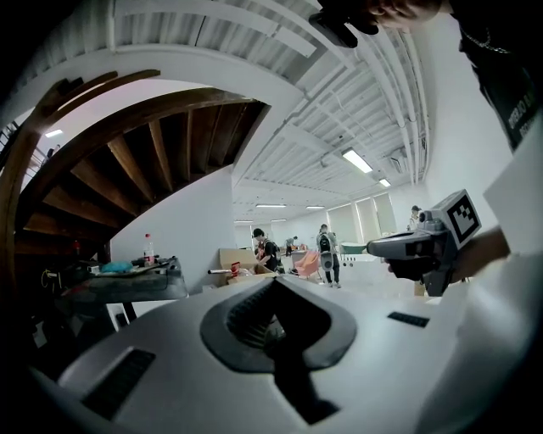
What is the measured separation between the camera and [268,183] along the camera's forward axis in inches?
132.52

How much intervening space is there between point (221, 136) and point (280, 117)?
0.704 m

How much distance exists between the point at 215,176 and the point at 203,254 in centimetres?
122.9

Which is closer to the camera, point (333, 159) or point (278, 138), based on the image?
point (278, 138)

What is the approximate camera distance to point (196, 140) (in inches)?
42.91

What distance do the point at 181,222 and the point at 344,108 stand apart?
2588mm

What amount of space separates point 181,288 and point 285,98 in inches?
61.93

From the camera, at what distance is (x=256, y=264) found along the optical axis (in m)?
1.887

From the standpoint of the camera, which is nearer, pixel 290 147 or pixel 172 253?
pixel 172 253

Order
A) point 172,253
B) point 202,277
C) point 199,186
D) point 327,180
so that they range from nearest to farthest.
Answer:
point 172,253 < point 202,277 < point 199,186 < point 327,180

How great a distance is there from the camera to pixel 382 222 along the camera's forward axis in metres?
4.725

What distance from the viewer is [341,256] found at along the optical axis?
11.116 feet

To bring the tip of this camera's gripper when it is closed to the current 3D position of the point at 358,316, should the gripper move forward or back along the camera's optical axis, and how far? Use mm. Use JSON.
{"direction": "back", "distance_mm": 66}

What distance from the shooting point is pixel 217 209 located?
1.893m

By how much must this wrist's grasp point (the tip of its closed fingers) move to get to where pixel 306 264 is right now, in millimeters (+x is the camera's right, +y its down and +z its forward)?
(1118, 1515, 3744)

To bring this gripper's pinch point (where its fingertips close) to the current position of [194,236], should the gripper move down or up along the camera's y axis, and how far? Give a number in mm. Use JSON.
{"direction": "down", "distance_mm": 240}

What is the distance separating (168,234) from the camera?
1.401 meters

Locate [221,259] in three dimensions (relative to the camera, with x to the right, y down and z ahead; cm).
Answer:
(-70.7, 62.8, 166.8)

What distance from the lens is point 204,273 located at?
158.6cm

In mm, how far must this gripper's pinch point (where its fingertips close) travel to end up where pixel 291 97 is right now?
1366

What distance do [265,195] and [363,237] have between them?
501.8 centimetres

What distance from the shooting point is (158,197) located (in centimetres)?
134.4

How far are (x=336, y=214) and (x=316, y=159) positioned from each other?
4702 millimetres

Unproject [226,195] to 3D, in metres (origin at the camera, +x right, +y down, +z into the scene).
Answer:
(-0.747, -0.327, 2.022)

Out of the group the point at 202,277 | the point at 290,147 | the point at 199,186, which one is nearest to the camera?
the point at 202,277

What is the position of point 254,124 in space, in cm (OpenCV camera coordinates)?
(-19.3, -106.8, 130.3)

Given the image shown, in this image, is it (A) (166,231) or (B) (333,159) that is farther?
(B) (333,159)
